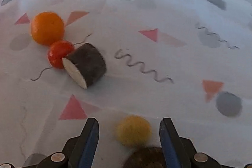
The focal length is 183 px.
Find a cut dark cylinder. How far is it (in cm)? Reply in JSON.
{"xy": [87, 69], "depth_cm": 15.2}
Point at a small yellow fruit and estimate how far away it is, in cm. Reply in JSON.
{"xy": [133, 130], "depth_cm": 13.2}
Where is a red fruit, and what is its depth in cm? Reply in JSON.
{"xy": [60, 53], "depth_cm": 16.8}
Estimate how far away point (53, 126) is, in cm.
14.7
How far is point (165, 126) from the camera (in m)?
0.105
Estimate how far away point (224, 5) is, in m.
0.240
